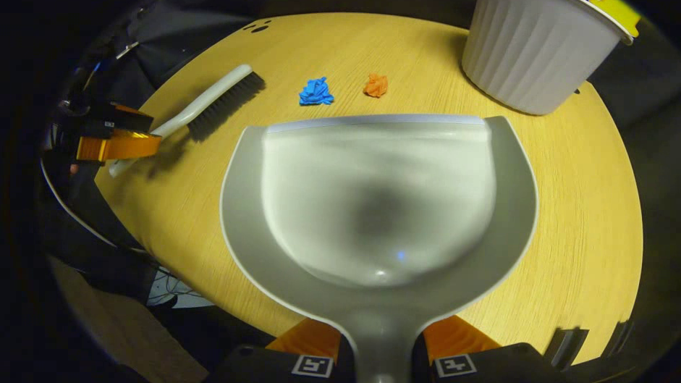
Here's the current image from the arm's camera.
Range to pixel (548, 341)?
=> 11.0 cm, roughly.
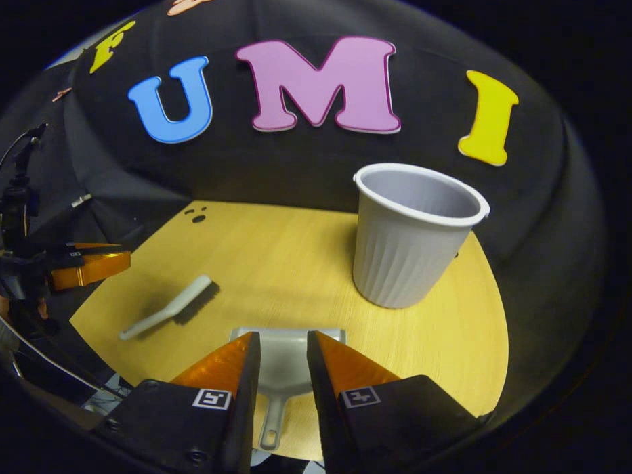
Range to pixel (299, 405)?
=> 21.3 cm, roughly.
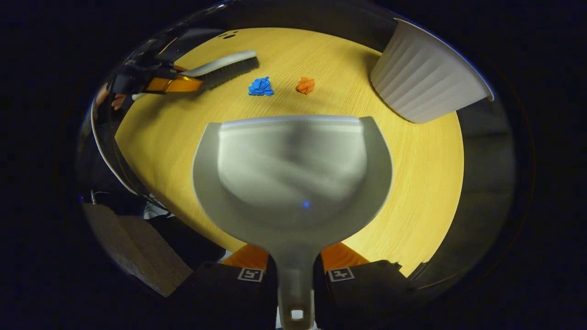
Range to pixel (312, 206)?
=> 15.2 cm, roughly.
